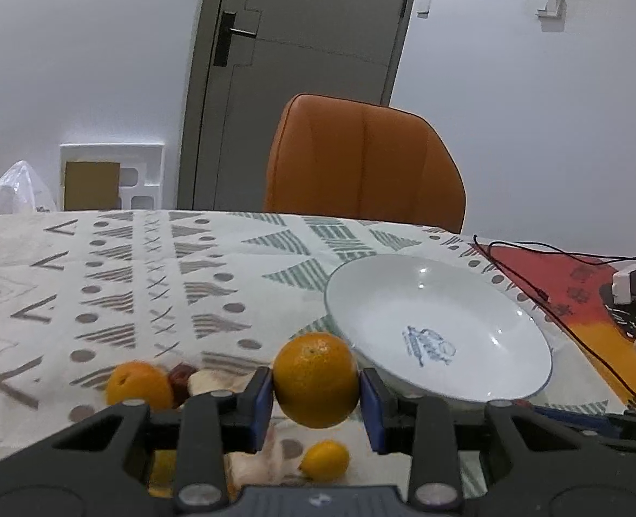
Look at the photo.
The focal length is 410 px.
The scene depth at the point at (493, 156) is 118.4cm.
Seen from the camera, the point at (373, 15) lies at a depth of 154.3cm.
Along the camera's viewing axis, the small yellow fruit @ (325, 460) is 20.4cm out.
The small yellow fruit @ (325, 460) and the point at (373, 15) sit about 180.7cm from each other.
The distance between the camera and the orange chair @ (364, 167) comes out to 84.5cm.
Comparing the white plate @ (513, 380) with the point at (548, 443), the object at greater depth is the white plate @ (513, 380).
The range from the camera to the point at (282, 6) is 142.0cm.
